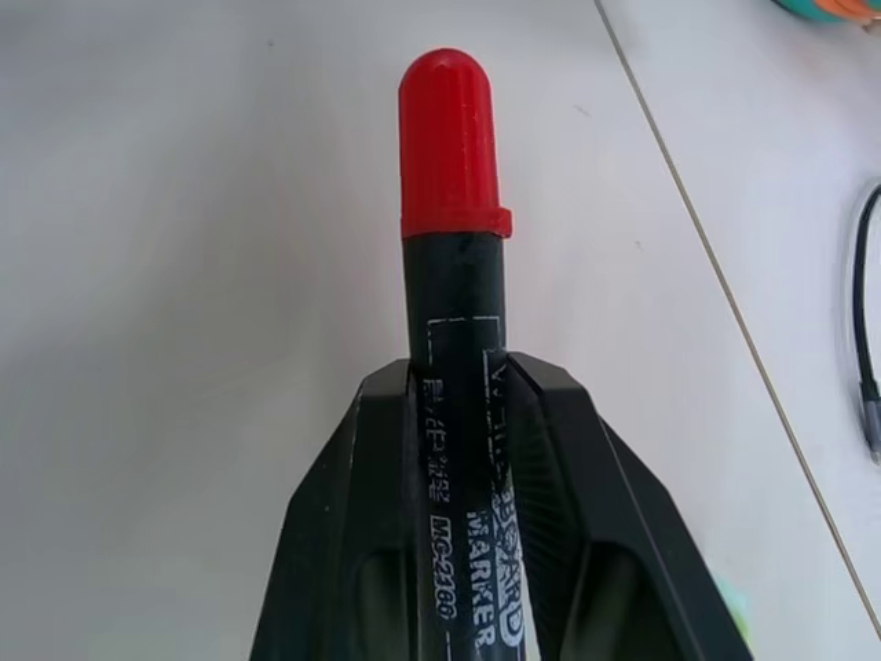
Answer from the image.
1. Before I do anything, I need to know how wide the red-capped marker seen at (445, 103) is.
I'd estimate 1.6 centimeters.
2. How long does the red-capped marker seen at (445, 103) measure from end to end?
3.1 centimeters end to end.
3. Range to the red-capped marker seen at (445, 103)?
About 8.9 centimeters from the camera.
